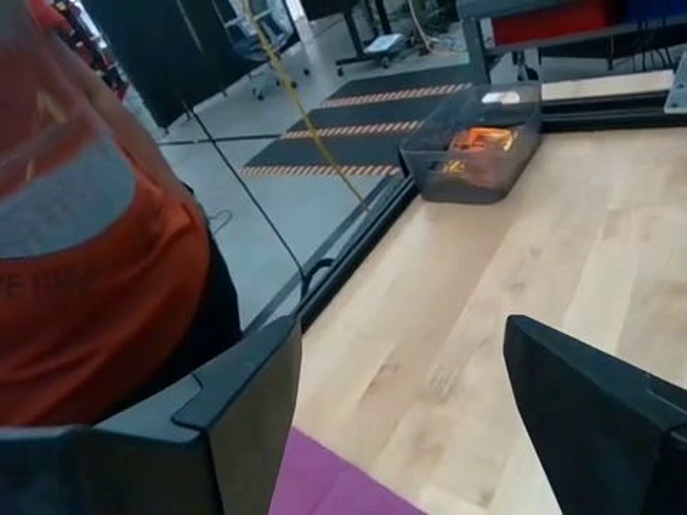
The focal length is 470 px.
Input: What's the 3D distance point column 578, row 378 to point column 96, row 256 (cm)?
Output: 50.5cm.
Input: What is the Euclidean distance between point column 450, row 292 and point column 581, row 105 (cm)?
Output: 39.9cm.
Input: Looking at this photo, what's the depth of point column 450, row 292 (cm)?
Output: 49.0cm.
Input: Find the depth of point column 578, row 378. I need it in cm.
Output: 7.4cm.
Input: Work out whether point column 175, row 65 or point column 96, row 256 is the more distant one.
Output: Point column 175, row 65.
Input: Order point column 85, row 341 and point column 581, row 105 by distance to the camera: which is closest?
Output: Point column 85, row 341.
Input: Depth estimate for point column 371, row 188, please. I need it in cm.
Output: 260.8cm.
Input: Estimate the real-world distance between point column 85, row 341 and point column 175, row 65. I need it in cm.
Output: 529.2cm.
